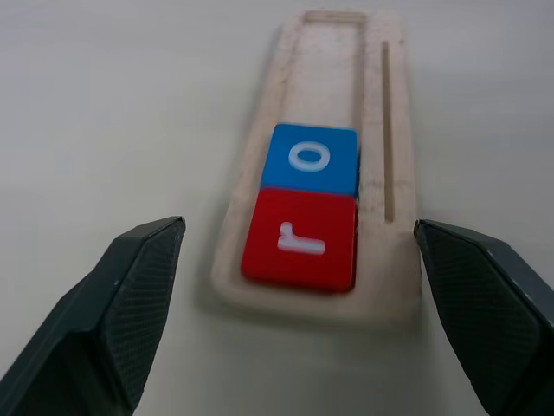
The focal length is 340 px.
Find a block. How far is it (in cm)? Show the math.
Pixel: (300, 234)
Endpoints: (248, 233), (354, 246)
Size in pixels = sqrt((354 - 248)**2 + (246 - 233)**2) = 107 px
True size ~ 3.0 cm
Distance from the camera = focal length * true size / size in pixels = 340 * 3.0 / 107 = 9.5 cm
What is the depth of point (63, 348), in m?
0.054
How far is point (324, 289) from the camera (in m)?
0.092
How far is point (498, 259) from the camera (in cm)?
6.8
